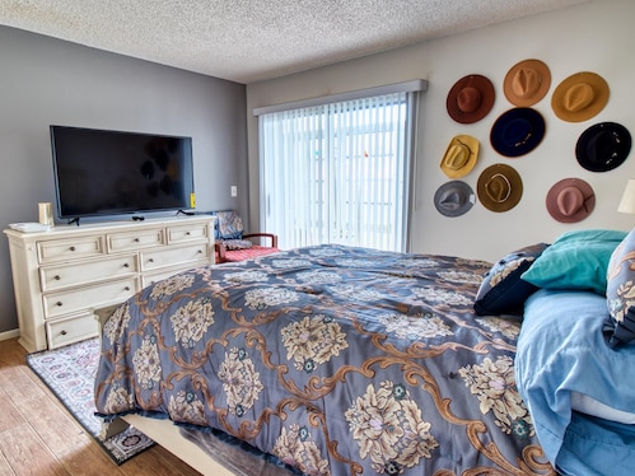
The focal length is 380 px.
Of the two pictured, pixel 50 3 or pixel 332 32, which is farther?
pixel 332 32

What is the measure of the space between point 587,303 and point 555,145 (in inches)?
95.8

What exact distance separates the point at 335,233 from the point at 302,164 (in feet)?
2.85

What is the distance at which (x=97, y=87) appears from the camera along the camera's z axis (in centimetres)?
338

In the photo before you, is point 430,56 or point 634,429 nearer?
point 634,429

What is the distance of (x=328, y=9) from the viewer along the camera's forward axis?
271 cm

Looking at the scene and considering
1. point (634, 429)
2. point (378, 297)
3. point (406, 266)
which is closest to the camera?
point (634, 429)

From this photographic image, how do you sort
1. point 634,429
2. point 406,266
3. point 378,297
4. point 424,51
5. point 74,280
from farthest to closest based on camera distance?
point 424,51 > point 74,280 > point 406,266 > point 378,297 > point 634,429

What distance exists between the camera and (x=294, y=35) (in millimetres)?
3163

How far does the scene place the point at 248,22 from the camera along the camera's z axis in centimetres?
287

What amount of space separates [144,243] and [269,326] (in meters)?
2.46

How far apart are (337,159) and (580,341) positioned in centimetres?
333

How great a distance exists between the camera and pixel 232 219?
4.58 metres

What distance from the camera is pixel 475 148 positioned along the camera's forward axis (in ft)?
10.6

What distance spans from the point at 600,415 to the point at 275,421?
0.86 m

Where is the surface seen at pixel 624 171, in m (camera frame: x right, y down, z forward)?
(2.13, -0.47, 2.72)

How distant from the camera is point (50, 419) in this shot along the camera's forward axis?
6.55 ft

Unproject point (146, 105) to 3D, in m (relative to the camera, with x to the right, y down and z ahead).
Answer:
(-1.71, -1.33, 3.74)

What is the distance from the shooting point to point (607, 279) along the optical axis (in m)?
0.95

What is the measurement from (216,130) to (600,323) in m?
4.28

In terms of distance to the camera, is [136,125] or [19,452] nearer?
[19,452]

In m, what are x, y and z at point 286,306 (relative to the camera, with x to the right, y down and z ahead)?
(-0.11, 0.25, 1.40)

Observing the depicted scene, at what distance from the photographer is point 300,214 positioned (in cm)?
438
